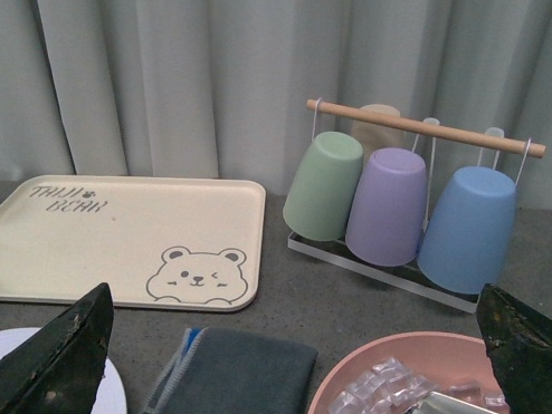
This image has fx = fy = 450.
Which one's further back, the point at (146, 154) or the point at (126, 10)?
The point at (146, 154)

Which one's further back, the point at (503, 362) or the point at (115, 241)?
The point at (115, 241)

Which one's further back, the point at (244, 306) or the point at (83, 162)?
The point at (83, 162)

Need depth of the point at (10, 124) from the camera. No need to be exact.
65 cm

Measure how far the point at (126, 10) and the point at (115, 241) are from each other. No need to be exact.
31 cm

